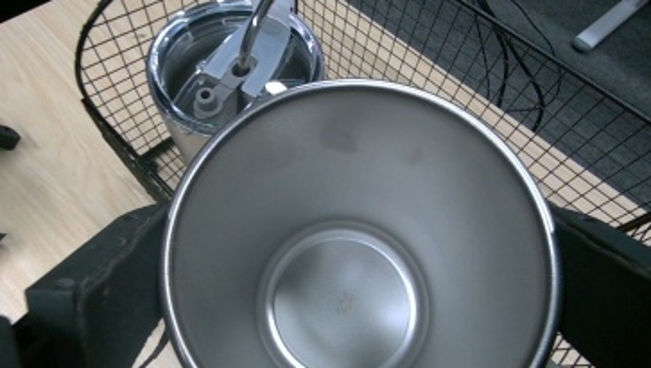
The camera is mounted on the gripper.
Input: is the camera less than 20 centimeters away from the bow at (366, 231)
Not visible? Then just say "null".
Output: null
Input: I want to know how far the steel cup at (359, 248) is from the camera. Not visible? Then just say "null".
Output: about 11.4 centimeters
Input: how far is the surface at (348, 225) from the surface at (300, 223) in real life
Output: about 1.5 centimeters
